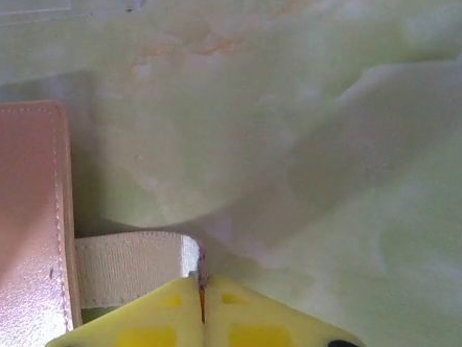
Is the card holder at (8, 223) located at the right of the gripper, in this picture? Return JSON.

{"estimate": false}

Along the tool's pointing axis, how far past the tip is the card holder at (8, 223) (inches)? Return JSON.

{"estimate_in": 0.9}

